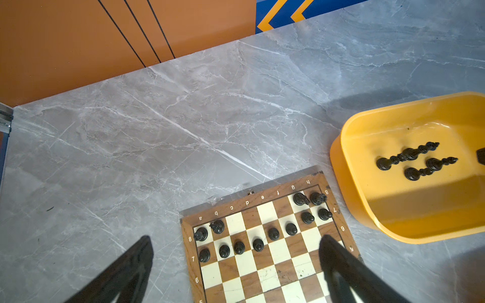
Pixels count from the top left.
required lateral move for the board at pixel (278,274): right
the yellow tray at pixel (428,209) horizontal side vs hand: right
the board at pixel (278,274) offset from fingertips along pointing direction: 7.6cm
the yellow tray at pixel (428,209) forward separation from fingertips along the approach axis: 12.8cm
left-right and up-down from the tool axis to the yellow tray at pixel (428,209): right: 29.5cm, then down: 10.7cm
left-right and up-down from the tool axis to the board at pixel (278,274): right: 6.0cm, then down: 16.4cm
